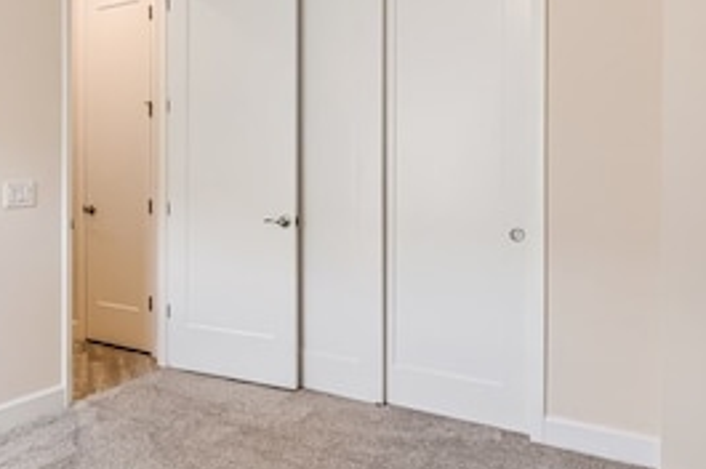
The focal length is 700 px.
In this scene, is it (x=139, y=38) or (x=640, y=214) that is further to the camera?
(x=139, y=38)

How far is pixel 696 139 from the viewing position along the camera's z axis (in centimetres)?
270

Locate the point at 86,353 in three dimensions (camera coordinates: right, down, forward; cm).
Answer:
(-170, 76, 425)

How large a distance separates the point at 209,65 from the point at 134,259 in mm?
1348

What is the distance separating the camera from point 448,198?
11.6 feet

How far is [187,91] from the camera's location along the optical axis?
3.90 m

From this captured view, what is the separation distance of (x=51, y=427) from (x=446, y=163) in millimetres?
2215

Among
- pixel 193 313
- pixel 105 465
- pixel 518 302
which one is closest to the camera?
pixel 105 465

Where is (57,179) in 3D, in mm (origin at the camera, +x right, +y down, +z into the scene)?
(-1436, -260, 3145)

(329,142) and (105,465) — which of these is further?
(329,142)

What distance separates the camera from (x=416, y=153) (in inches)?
140

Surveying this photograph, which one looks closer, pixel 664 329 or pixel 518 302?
pixel 664 329

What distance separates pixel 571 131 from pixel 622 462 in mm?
1349

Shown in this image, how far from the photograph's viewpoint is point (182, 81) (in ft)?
12.8

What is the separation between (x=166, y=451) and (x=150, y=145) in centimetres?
194

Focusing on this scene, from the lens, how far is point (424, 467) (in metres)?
3.06

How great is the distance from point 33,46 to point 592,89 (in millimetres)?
2456

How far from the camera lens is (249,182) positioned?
151 inches

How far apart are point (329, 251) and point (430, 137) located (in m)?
0.80

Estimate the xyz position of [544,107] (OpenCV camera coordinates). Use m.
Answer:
(0.78, -0.57, 3.26)

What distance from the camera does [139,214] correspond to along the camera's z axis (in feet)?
13.8

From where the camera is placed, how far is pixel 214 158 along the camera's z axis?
12.8ft

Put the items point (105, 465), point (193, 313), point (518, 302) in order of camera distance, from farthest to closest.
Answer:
point (193, 313) → point (518, 302) → point (105, 465)
